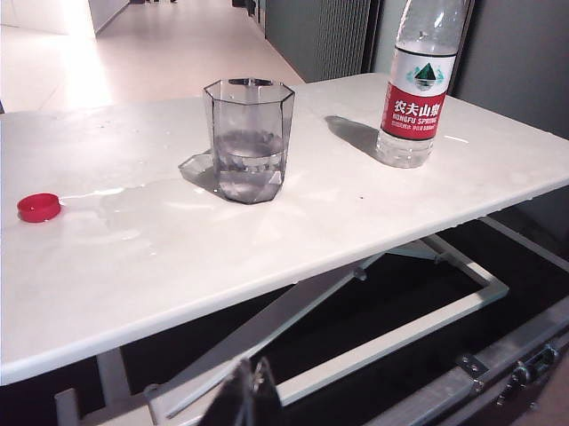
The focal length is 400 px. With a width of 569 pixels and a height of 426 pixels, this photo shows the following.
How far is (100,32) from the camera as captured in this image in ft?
14.989

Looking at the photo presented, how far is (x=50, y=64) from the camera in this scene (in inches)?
137.96

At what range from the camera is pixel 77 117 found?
567 millimetres

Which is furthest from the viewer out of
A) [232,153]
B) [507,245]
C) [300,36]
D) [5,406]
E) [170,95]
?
[300,36]

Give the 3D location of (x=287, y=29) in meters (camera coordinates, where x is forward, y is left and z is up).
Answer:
(3.832, 0.043, 1.747)

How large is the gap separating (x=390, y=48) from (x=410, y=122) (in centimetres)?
179.8

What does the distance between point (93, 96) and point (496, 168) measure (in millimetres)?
3067

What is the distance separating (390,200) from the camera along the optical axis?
41.8 cm

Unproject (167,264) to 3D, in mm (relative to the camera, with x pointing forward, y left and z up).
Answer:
(319, 98, -40)

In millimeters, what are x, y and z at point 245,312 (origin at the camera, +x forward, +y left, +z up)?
(541, 62, -133)

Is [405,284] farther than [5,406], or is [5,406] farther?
[405,284]

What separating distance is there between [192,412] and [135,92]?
3032 mm

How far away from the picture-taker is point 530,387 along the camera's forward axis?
61.2cm

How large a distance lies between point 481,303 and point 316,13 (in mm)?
2858

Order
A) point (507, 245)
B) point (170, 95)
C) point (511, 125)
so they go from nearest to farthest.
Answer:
1. point (511, 125)
2. point (507, 245)
3. point (170, 95)

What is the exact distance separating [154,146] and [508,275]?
1.998 ft

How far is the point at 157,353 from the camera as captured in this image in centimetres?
49.6

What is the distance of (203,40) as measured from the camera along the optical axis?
452.3cm

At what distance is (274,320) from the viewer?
1.669ft

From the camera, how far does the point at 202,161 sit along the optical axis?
474 mm

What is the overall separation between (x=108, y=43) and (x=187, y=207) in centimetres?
459.9

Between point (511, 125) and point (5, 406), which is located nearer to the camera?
point (5, 406)
